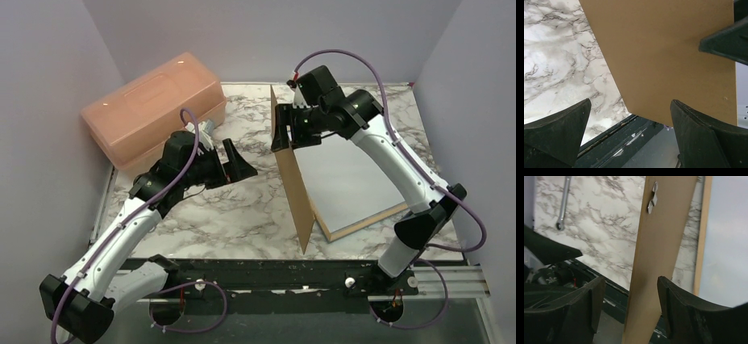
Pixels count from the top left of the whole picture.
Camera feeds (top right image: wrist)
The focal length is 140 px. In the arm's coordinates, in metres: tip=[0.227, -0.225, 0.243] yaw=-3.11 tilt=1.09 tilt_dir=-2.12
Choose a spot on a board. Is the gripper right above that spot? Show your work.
Board: at (664, 59)
Spot straight below the gripper: (561, 91)
Error right in the picture ≈ 0.100 m
Error up in the picture ≈ 0.059 m
Picture right, in the arm's axes = (cos(yaw), sin(yaw)) = (cos(-3.11), sin(-3.11)) = (-1.000, -0.032)
Picture up, in the arm's axes = (-sin(yaw), cos(yaw)) = (0.032, -1.000)
Move = error right × picture right + error up × picture up = 0.100 × (-1.000, -0.032) + 0.059 × (0.032, -1.000) = (-0.098, -0.062) m
Target = tip + move = (0.227, -0.225) + (-0.098, -0.062) = (0.129, -0.287) m
Distance to move = √((-0.098)² + (-0.062)²) = 0.116 m
Lined up (within 0.02 m)? 0.116 ≥ 0.02, so no
